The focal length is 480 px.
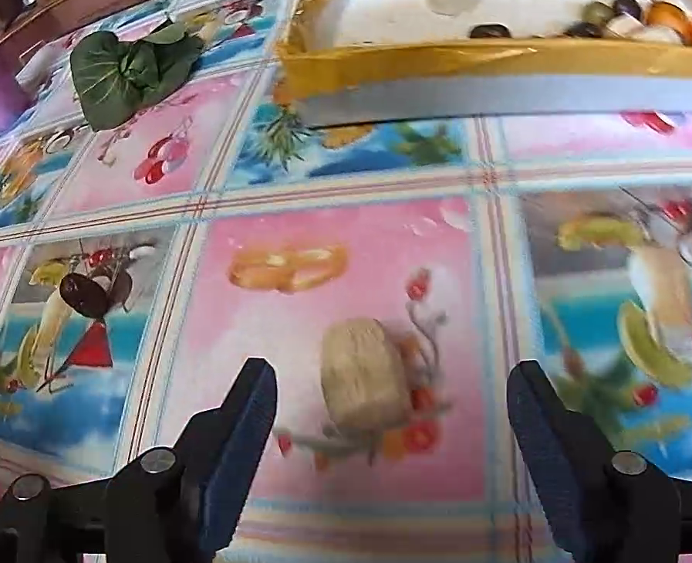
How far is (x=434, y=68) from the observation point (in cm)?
20.2

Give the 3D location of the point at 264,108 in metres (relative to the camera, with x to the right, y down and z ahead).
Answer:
(-0.053, -0.107, 0.281)

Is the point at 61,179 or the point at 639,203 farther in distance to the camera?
the point at 61,179

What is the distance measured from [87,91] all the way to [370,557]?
1.198ft

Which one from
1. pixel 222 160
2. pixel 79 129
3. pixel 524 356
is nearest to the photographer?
pixel 524 356

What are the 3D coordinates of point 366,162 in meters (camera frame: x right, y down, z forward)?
(0.010, -0.058, 0.228)

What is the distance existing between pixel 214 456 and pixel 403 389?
0.076 metres

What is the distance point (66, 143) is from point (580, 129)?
38.2 centimetres

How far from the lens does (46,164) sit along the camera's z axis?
0.330 meters

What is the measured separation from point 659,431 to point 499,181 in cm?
12.7

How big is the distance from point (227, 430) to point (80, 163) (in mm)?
307

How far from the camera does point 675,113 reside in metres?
0.199

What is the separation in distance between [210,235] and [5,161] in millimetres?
318

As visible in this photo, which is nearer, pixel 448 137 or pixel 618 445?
pixel 618 445

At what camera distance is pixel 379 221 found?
0.204 m

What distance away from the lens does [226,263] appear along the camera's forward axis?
21.3cm

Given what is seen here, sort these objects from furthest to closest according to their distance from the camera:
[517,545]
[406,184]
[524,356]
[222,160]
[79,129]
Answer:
[79,129], [222,160], [406,184], [524,356], [517,545]

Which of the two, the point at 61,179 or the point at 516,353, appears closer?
the point at 516,353

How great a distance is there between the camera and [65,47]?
49.3cm

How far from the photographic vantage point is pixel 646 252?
16.2 cm

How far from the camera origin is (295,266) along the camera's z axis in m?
0.202

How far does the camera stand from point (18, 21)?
109.5 centimetres

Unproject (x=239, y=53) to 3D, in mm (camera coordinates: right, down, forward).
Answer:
(-89, -179, 341)
